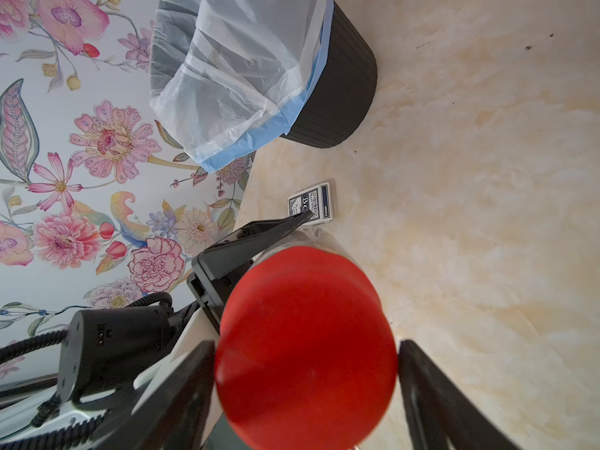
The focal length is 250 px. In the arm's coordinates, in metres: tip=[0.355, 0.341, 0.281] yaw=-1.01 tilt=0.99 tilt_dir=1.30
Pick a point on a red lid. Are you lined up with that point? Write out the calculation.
Red lid: at (305, 369)
Where the gripper would land if lowered vertically: (307, 359)
Offset right in the picture ≈ 0.007 m
Offset up in the picture ≈ 0.000 m
Picture right, in the arm's axes = (cos(yaw), sin(yaw)) = (cos(-1.01), sin(-1.01)) = (0.532, -0.847)
Picture up, in the arm's axes = (-sin(yaw), cos(yaw)) = (0.847, 0.532)
Move = offset right × picture right + offset up × picture up = 0.007 × (0.532, -0.847) + 0.000 × (0.847, 0.532) = (0.004, -0.006) m
New position = tip + move = (0.355, 0.341) + (0.004, -0.006) = (0.359, 0.335) m
Length of the move = √(0.004² + (-0.006)²) = 0.007 m
Lined up (within 0.02 m)? 0.007 < 0.02, so yes
